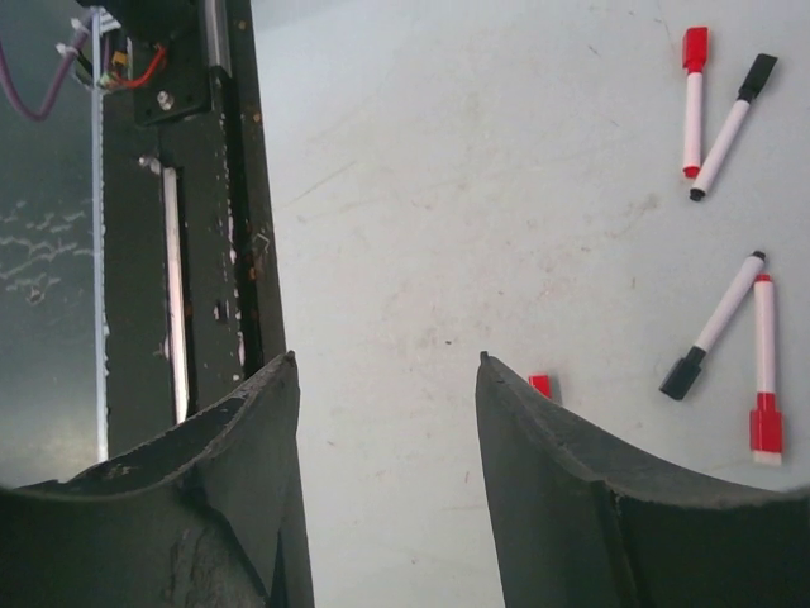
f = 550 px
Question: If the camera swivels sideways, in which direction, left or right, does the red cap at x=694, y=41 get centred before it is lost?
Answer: right

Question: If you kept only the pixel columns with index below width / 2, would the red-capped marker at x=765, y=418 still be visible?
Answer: no

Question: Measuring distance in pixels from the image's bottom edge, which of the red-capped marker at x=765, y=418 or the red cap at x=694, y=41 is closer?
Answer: the red-capped marker

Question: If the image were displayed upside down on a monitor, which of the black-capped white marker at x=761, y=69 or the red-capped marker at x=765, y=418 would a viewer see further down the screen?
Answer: the black-capped white marker

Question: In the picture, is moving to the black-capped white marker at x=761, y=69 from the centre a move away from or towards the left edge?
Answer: away from

